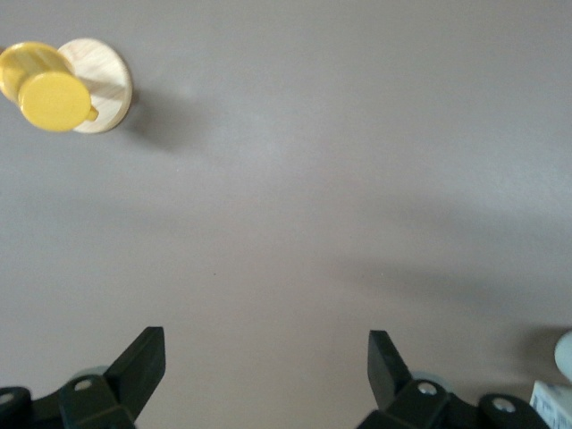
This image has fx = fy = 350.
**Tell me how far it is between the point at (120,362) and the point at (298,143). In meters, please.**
0.395 m

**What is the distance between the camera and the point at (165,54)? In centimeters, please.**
48.6 cm

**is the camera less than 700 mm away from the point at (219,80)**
yes

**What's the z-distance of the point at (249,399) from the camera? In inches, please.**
21.3 in

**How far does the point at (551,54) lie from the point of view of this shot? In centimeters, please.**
42.1 cm

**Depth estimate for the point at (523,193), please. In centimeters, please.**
44.6 cm

